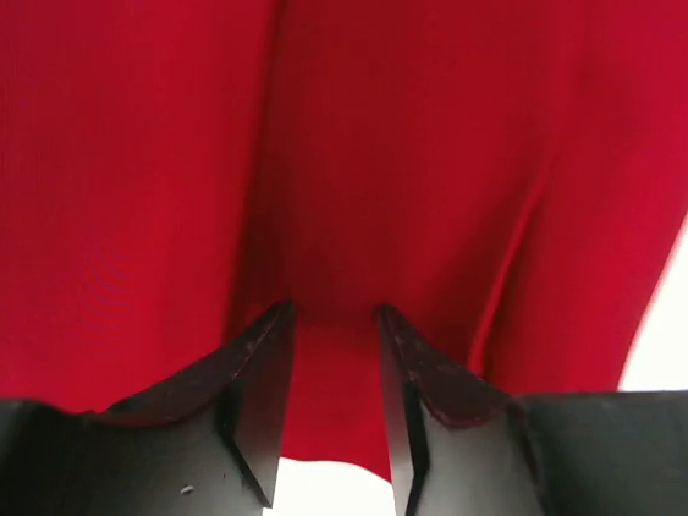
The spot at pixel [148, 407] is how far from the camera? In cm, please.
7.7

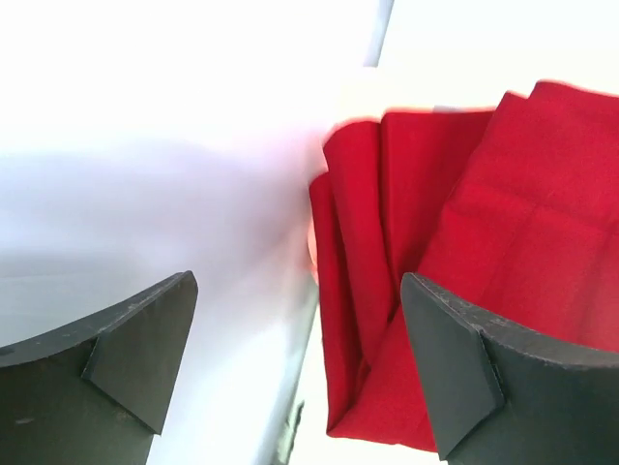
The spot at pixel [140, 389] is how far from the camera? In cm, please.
10.3

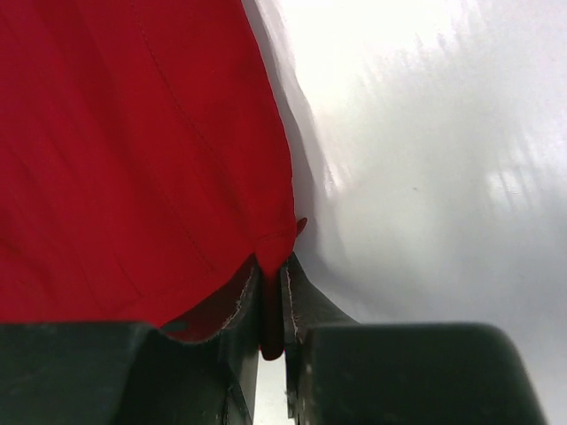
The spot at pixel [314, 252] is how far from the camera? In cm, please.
14.5

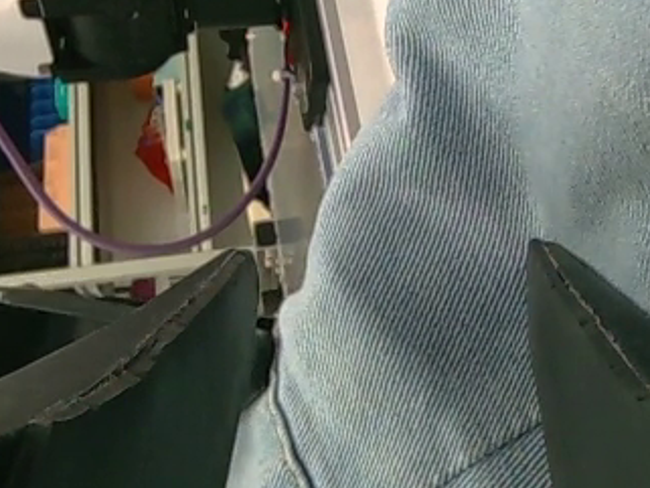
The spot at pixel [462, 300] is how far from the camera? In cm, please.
17.1

